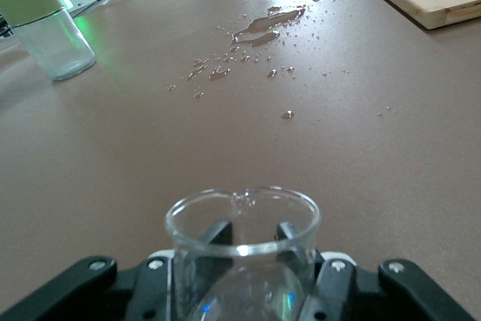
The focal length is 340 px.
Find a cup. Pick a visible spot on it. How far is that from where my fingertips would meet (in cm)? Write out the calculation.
Where the fingertips would meet: pixel (257, 236), depth ≈ 16.4 cm
Cup: pixel (251, 264), depth ≈ 11.4 cm
Ahead = object depth − fingertip depth = 11.4 − 16.4 = -5.0 cm
Right of the fingertips ≈ 0.1 cm
Down from the fingertips ≈ -0.9 cm
Total distance = √(ahead² + right² + down²) = √((-5.0)² + 0.1² + (-0.9)²) = 5.1 cm
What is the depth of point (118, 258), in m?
0.185
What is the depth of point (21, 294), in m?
0.182
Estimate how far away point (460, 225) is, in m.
0.149
